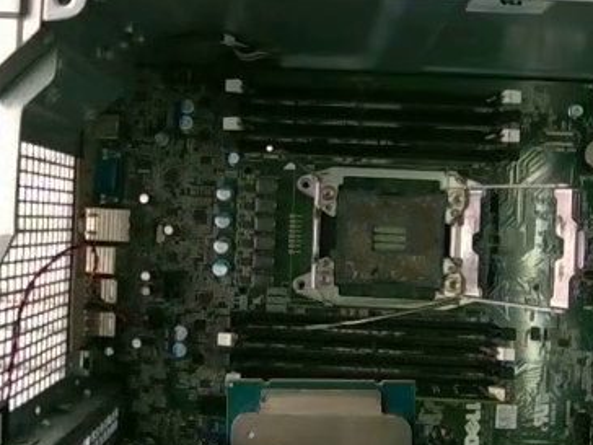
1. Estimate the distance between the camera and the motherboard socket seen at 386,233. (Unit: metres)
0.356 m
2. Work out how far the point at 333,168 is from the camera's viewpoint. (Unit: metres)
0.356 m
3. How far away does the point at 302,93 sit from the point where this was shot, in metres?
0.357 m
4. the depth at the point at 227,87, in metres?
0.342 m
